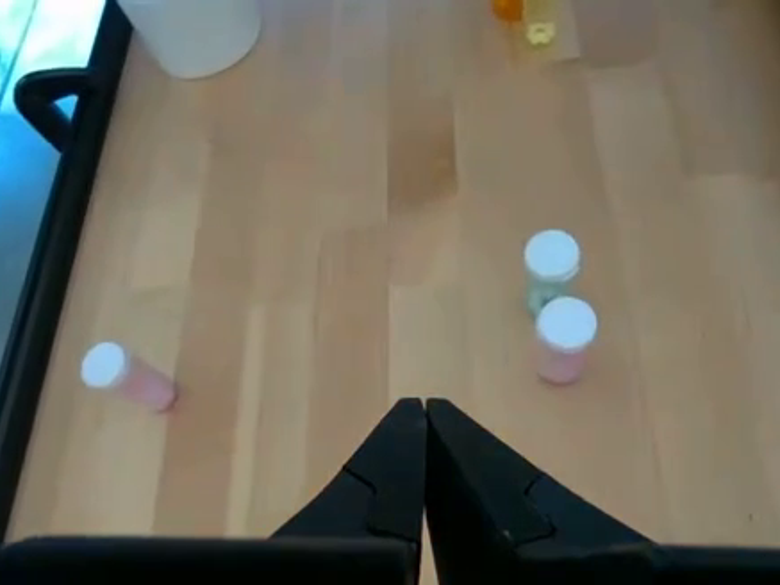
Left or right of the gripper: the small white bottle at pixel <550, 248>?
right
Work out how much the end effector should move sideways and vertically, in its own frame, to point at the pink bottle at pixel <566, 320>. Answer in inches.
right: 3.2 / down: 1.3
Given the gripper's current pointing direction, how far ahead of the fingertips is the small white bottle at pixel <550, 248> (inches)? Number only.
7.3
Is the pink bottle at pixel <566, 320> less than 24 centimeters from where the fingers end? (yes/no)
yes
